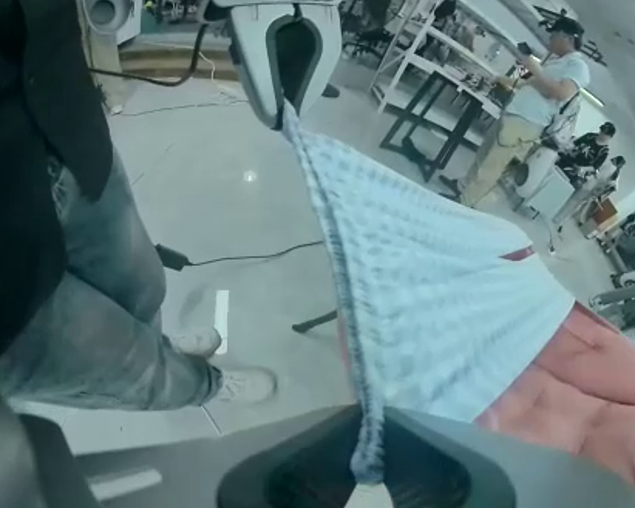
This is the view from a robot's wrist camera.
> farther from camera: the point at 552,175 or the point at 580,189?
the point at 580,189
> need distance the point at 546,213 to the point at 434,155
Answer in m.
1.63 m
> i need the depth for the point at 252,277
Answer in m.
0.95 m
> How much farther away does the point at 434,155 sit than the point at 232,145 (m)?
0.78 m
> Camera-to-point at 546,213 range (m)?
2.00 m
